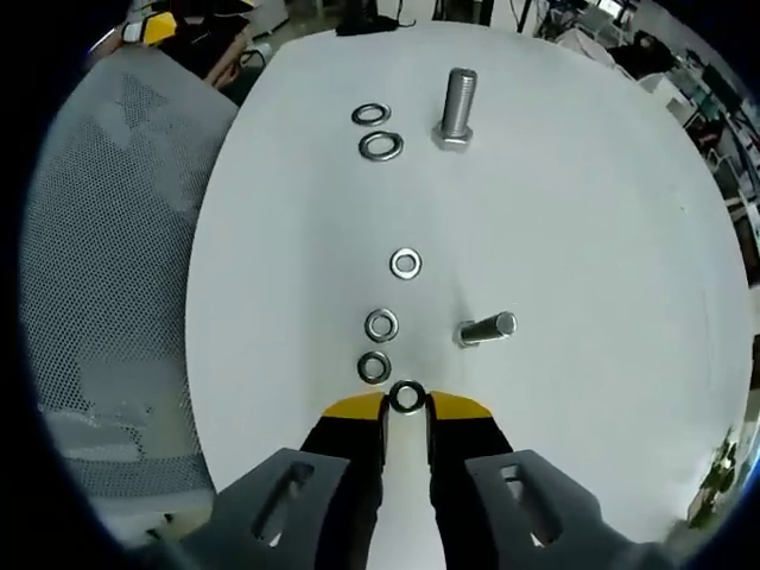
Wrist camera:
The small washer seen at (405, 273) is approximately 19 mm in width.
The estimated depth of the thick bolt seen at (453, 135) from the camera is 168 mm.
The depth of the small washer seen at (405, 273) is 152 mm.
